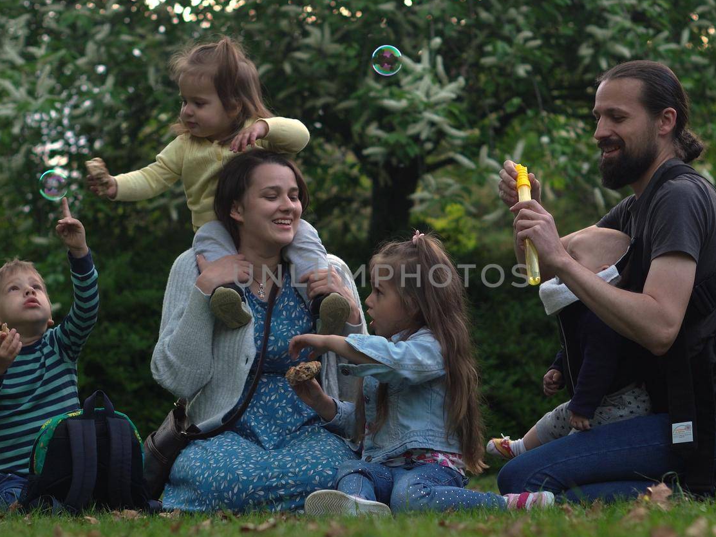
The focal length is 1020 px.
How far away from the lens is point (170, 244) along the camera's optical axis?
9046 mm

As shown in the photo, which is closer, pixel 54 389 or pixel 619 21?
pixel 54 389

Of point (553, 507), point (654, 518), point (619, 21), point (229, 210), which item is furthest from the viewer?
point (619, 21)

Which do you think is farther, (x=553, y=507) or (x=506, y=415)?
(x=506, y=415)

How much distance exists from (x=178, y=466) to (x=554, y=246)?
2021 mm

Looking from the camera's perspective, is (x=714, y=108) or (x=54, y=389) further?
(x=714, y=108)

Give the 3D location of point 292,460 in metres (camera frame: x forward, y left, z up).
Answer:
(4.49, 0.29, -0.85)

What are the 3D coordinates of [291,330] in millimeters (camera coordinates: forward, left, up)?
(4870, 318, -297)

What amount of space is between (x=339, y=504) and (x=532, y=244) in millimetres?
1293

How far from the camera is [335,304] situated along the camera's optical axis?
464cm

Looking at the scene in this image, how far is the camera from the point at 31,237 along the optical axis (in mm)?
8474

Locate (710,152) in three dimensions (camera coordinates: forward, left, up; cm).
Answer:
(965, -337, 110)

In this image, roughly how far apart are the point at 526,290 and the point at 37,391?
464 centimetres

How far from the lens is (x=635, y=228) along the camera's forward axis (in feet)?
14.4

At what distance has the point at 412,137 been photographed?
7602mm

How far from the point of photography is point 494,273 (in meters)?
8.84

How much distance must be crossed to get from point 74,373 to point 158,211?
3.56 metres

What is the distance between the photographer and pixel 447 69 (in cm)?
839

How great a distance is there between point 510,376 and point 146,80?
3705mm

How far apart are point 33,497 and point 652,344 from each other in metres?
2.77

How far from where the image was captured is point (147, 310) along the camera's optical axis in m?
8.35

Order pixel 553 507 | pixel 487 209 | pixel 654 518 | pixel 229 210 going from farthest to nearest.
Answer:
pixel 487 209 > pixel 229 210 > pixel 553 507 > pixel 654 518

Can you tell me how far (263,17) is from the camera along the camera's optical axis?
7958mm
